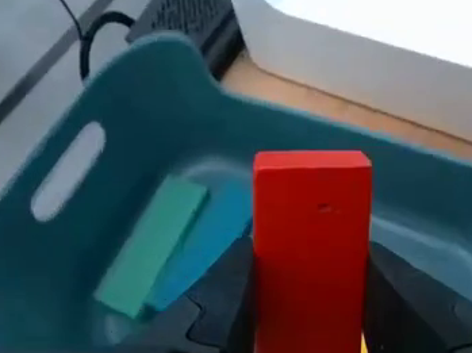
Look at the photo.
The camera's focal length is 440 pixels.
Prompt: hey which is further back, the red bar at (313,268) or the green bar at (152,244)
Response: The green bar

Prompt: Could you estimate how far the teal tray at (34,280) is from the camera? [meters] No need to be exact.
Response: About 0.18 m

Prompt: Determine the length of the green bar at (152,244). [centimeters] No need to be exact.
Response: About 7 cm

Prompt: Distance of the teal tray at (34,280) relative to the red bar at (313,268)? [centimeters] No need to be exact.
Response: About 13 cm

